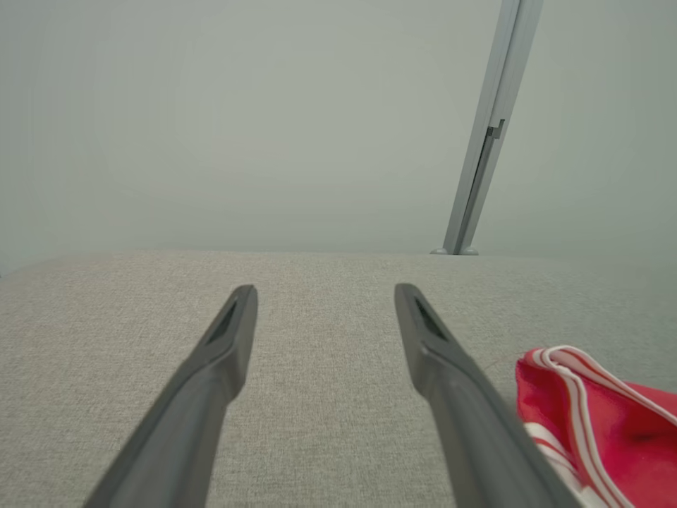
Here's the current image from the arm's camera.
Depth reading at the plain grey-green wall @ 235,119, in millimeters? Answer in a sentence.
Answer:
In camera coordinates, the plain grey-green wall @ 235,119 has a depth of 603 millimeters.
Need depth of pixel 87,302 from the camera. Answer in millimeters. Answer in a sentence.
Answer:
The camera is separated from pixel 87,302 by 302 millimeters.
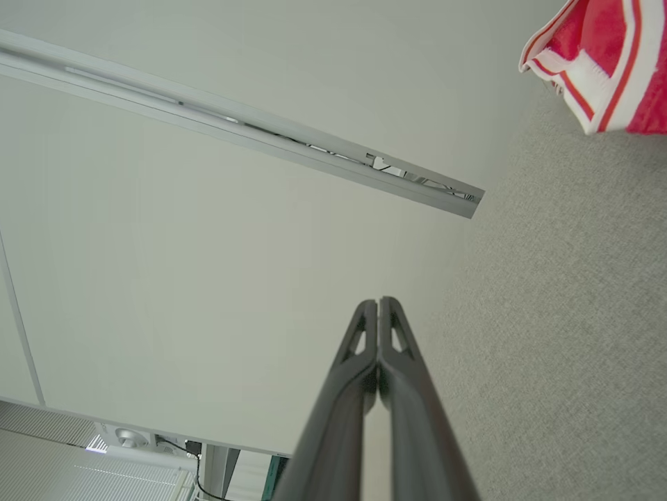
Depth reading at pixel 447,188, in millimeters? Answer in a sentence.
Answer:
In camera coordinates, pixel 447,188 has a depth of 706 millimeters.
Need depth of pixel 101,314 from the camera. Answer in millimeters. Answer in a sentence.
Answer:
The camera is separated from pixel 101,314 by 841 millimeters.
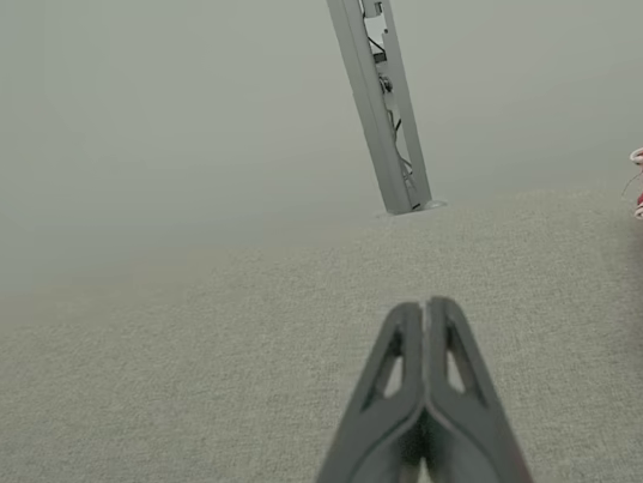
Depth reading at pixel 594,393, in millimeters? Answer in a sentence.
Answer:
In camera coordinates, pixel 594,393 has a depth of 258 millimeters.
Need depth of pixel 550,95 from the camera. Answer in millimeters. Answer in a sentence.
Answer:
The camera is separated from pixel 550,95 by 711 millimeters.
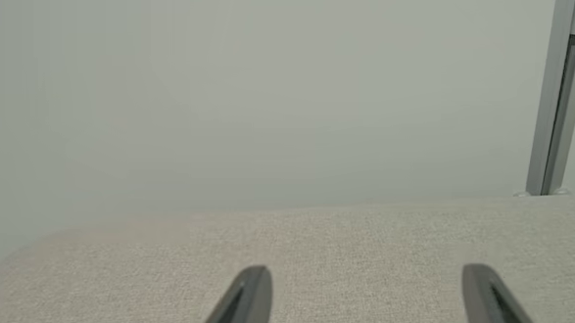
Depth reading at pixel 448,130, in millimeters? Answer in a sentence.
Answer:
In camera coordinates, pixel 448,130 has a depth of 742 millimeters.
Need depth of pixel 246,235 from the camera. Answer in millimeters. Answer in a sentence.
Answer:
The camera is separated from pixel 246,235 by 450 millimeters.
